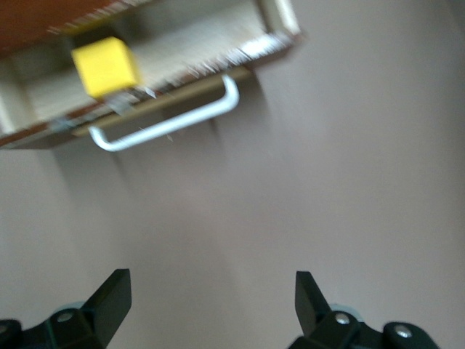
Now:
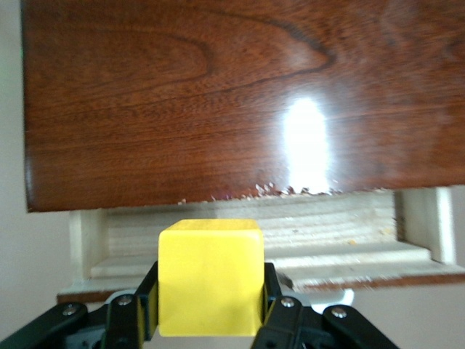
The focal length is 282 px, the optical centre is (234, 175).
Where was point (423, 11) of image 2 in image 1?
out of view
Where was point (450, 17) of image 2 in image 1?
out of view
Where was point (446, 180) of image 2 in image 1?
out of view
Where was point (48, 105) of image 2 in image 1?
out of view
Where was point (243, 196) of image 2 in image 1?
[92, 12]
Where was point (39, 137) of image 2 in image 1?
out of view
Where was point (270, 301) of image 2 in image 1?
on the gripper
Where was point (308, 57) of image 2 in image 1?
out of view
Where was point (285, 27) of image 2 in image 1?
out of view
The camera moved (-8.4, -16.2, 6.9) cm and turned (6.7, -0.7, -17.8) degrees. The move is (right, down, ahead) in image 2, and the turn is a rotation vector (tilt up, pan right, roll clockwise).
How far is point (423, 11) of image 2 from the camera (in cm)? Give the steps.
Same point in image 1: out of view, so can't triangulate
Depth ≈ 20.6 cm
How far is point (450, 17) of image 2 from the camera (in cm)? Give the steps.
Same point in image 1: out of view, so can't triangulate
Depth ≈ 20.6 cm
